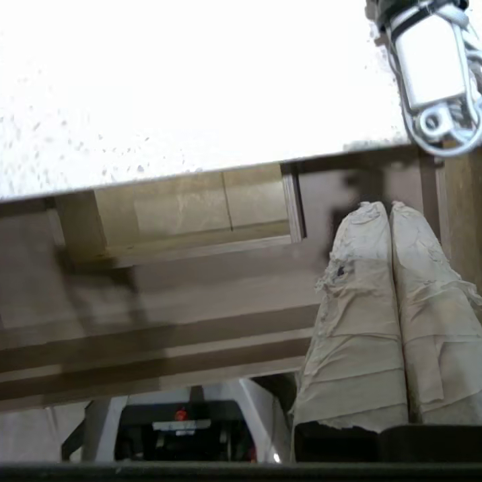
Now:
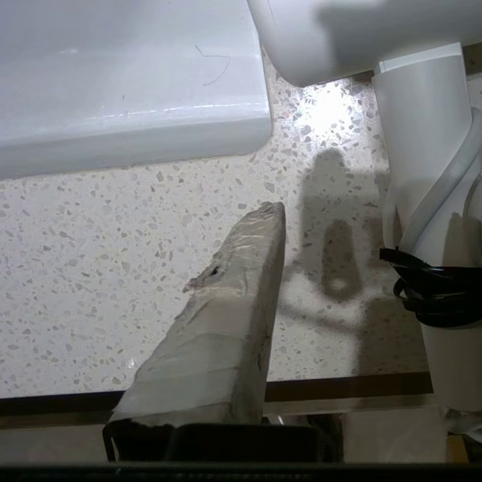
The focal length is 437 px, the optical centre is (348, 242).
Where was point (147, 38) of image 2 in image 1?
out of view
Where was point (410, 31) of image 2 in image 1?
out of view
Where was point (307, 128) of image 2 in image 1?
out of view
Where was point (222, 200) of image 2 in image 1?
out of view
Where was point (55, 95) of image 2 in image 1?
out of view
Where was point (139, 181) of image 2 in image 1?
out of view
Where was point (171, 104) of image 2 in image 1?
out of view
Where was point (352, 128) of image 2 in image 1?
out of view
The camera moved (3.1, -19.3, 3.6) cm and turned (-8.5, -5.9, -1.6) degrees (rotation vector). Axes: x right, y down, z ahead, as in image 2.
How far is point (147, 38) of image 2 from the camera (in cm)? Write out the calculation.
In image 1: out of view, so can't triangulate
Depth ≈ 20.2 cm
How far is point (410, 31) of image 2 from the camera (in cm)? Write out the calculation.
In image 1: out of view, so can't triangulate
Depth ≈ 14.8 cm
